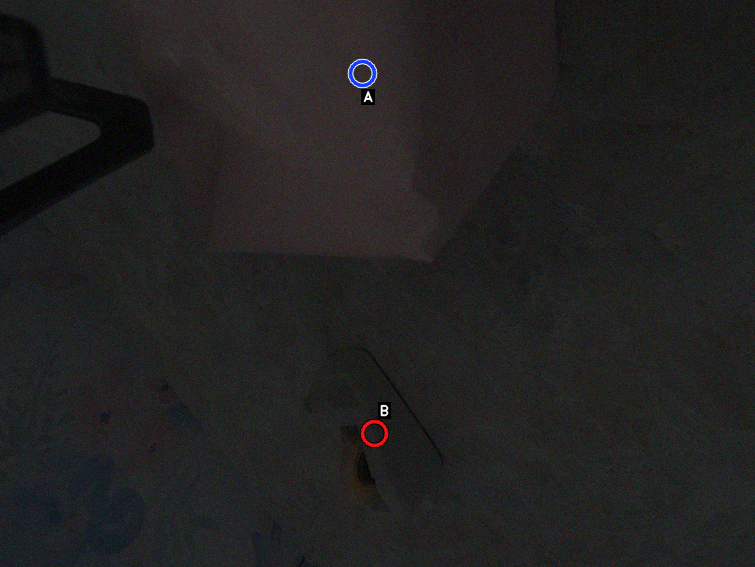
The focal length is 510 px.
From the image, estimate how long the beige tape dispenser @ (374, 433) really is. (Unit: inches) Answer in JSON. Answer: {"result_in": 4.8}
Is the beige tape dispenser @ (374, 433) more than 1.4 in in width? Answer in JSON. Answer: {"result": true}
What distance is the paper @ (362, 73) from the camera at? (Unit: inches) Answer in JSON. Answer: {"result_in": 4.0}
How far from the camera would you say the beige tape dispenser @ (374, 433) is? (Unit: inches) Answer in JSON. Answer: {"result_in": 14.5}
